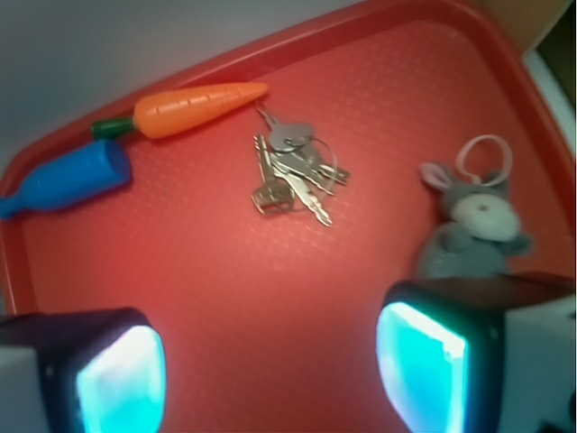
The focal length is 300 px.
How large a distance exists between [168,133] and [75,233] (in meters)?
0.101

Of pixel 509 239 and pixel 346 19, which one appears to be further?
pixel 346 19

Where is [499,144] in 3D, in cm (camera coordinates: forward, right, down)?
(18.8, 15.0, -5.1)

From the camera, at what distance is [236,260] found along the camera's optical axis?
19.6cm

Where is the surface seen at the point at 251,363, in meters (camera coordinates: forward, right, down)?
(0.186, -0.014, 0.091)

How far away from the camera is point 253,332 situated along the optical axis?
0.619ft

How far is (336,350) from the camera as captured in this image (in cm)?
18.2

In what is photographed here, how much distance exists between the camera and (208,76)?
0.675ft

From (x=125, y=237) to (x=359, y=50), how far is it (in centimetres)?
21.3

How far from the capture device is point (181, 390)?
0.618 ft

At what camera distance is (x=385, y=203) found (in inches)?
7.51

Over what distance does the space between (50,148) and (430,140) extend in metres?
0.275

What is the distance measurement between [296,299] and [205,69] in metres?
0.169

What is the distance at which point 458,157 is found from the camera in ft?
0.621

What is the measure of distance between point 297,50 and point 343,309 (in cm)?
17.9

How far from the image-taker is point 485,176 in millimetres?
185

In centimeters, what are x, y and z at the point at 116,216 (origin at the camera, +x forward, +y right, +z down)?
(21.0, -11.3, -0.3)

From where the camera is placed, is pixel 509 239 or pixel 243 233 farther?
pixel 243 233

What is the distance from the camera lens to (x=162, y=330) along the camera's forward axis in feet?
0.641

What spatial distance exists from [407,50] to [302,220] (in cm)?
14.4
